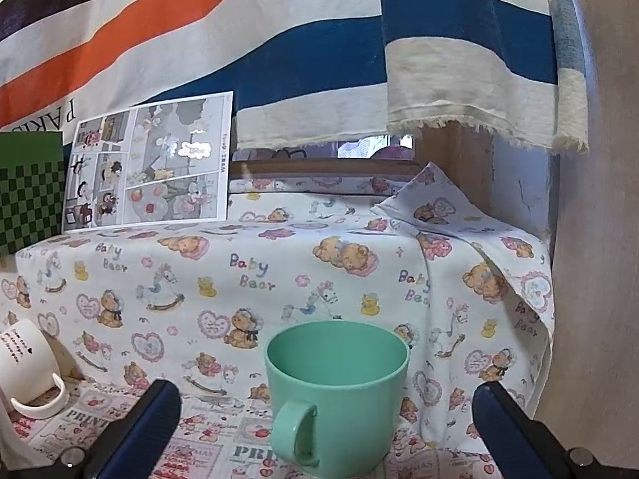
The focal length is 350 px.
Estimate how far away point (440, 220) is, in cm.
33.3
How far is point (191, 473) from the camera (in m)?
0.204
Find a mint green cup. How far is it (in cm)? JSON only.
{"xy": [339, 399], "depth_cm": 17.4}
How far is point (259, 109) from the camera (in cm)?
31.5
